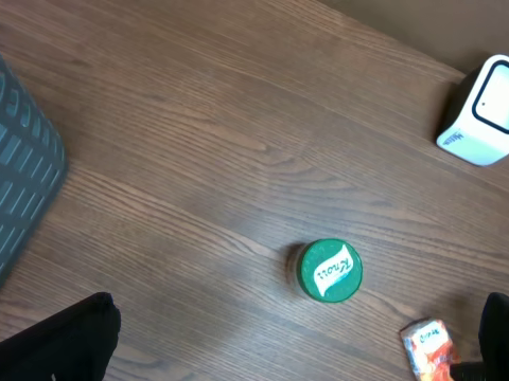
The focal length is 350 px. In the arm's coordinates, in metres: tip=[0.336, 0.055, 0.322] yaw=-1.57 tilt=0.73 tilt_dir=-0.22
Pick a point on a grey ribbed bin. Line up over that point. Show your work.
Grey ribbed bin: at (3, 147)
Going straight down, the gripper lands at: (228, 287)
Error right in the picture ≈ -0.180 m
Error up in the picture ≈ 0.103 m
Picture right, in the arm's axes = (cos(yaw), sin(yaw)) = (cos(-1.57), sin(-1.57)) = (0.001, -1.000)
Picture up, in the arm's axes = (-sin(yaw), cos(yaw)) = (1.000, 0.001)
Move = error right × picture right + error up × picture up = -0.180 × (0.001, -1.000) + 0.103 × (1.000, 0.001) = (0.103, 0.180) m
Goal = tip + move = (0.336, 0.055) + (0.103, 0.180) = (0.439, 0.235) m
Length of the move = √(0.103² + 0.180²) = 0.207 m
Lined up before the move (within 0.02 m)? 0.207 ≥ 0.02, so no
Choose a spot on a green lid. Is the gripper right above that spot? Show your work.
Green lid: at (329, 265)
Going straight down, the gripper lands at: (228, 287)
Error right in the picture ≈ 0.096 m
Error up in the picture ≈ 0.025 m
Picture right, in the arm's axes = (cos(yaw), sin(yaw)) = (cos(-1.57), sin(-1.57)) = (0.001, -1.000)
Picture up, in the arm's axes = (-sin(yaw), cos(yaw)) = (1.000, 0.001)
Move = error right × picture right + error up × picture up = 0.096 × (0.001, -1.000) + 0.025 × (1.000, 0.001) = (0.025, -0.096) m
Goal = tip + move = (0.336, 0.055) + (0.025, -0.096) = (0.361, -0.041) m
Length of the move = √(0.025² + (-0.096)²) = 0.099 m
Lined up (within 0.02 m)? 0.099 ≥ 0.02, so no
